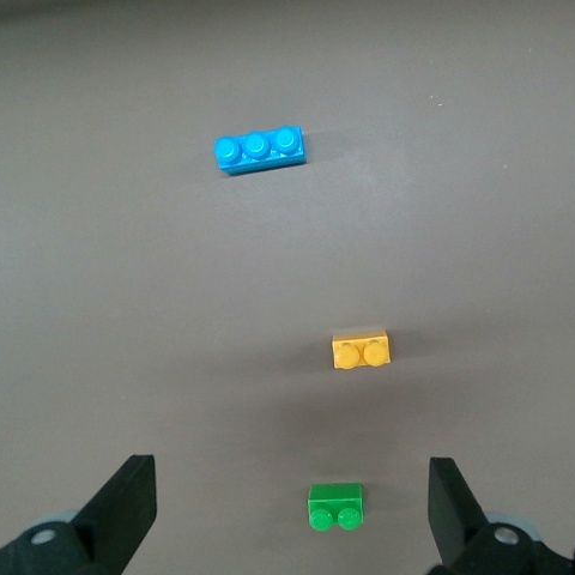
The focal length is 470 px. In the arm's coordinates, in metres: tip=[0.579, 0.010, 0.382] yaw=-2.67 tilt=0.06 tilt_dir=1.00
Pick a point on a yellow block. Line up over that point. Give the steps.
Yellow block: pixel (361, 349)
Where the gripper would land: (332, 306)
Offset right in the image: about 0.033 m
Offset up in the image: about -0.043 m
Image right, in the arm's axes = (cos(yaw), sin(yaw)) = (cos(-2.67), sin(-2.67)) = (-0.891, -0.454)
Image up, in the arm's axes = (-sin(yaw), cos(yaw)) = (0.454, -0.891)
Move = offset right * image right + offset up * image up = 0.033 * (-0.891, -0.454) + (-0.043) * (0.454, -0.891) = (-0.049, 0.023) m
New position = tip + move = (0.579, 0.010) + (-0.049, 0.023) = (0.530, 0.033) m
Length of the move = sqrt((-0.049)^2 + 0.023^2) = 0.054 m
Already lined up (within 0.02 m)? 0.054 >= 0.02, so no
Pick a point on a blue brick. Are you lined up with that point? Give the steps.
Blue brick: pixel (259, 149)
Where the gripper would land: (332, 306)
Offset right in the image: about -0.073 m
Offset up in the image: about 0.175 m
Image right, in the arm's axes = (cos(yaw), sin(yaw)) = (cos(-2.67), sin(-2.67)) = (-0.891, -0.454)
Image up, in the arm's axes = (-sin(yaw), cos(yaw)) = (0.454, -0.891)
Move = offset right * image right + offset up * image up = -0.073 * (-0.891, -0.454) + 0.175 * (0.454, -0.891) = (0.144, -0.123) m
New position = tip + move = (0.579, 0.010) + (0.144, -0.123) = (0.723, -0.113) m
Length of the move = sqrt(0.144^2 + (-0.123)^2) = 0.189 m
Lined up (within 0.02 m)? 0.189 >= 0.02, so no
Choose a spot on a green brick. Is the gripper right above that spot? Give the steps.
Green brick: pixel (336, 506)
Where the gripper would land: (332, 306)
Offset right in the image: about 0.003 m
Offset up in the image: about -0.227 m
Image right, in the arm's axes = (cos(yaw), sin(yaw)) = (cos(-2.67), sin(-2.67)) = (-0.891, -0.454)
Image up, in the arm's axes = (-sin(yaw), cos(yaw)) = (0.454, -0.891)
Move = offset right * image right + offset up * image up = 0.003 * (-0.891, -0.454) + (-0.227) * (0.454, -0.891) = (-0.106, 0.201) m
New position = tip + move = (0.579, 0.010) + (-0.106, 0.201) = (0.473, 0.211) m
Length of the move = sqrt((-0.106)^2 + 0.201^2) = 0.227 m
Lined up (within 0.02 m)? 0.227 >= 0.02, so no
